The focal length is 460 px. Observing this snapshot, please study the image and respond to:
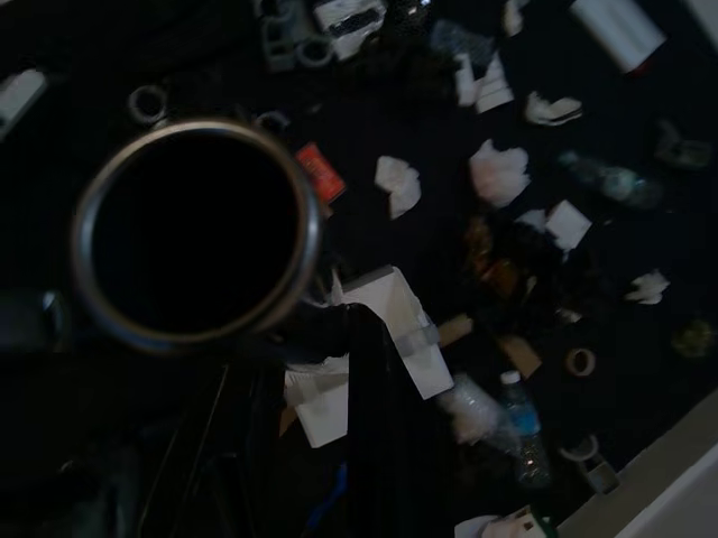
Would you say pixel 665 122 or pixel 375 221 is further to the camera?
pixel 665 122

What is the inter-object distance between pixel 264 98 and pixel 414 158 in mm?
234

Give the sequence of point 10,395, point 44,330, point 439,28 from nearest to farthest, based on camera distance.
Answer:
point 44,330, point 10,395, point 439,28

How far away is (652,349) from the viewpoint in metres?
0.696

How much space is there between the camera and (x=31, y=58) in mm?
617

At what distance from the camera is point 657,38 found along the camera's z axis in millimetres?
744

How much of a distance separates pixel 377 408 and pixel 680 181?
0.851 meters

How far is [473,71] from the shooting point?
687 millimetres

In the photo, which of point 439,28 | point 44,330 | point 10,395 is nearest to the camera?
point 44,330

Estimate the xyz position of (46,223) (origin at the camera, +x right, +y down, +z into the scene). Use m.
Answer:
(-0.420, -0.056, 0.603)

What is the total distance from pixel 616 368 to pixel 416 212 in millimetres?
385

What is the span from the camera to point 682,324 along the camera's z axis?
0.706m

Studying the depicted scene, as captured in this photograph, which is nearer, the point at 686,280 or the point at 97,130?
the point at 97,130

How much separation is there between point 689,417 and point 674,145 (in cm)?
42.2

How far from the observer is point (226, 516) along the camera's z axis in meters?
0.063

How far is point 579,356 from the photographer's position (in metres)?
0.675

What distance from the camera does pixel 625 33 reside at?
28.87 inches

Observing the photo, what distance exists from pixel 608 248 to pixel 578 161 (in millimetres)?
142

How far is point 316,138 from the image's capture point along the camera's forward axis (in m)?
0.654

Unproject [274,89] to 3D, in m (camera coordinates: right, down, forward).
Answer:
(-0.124, -0.254, 0.653)

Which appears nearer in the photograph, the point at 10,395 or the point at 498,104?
the point at 10,395

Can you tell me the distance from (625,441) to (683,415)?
0.350 ft

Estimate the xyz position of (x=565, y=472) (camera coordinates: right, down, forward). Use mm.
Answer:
(299, 302, 657)
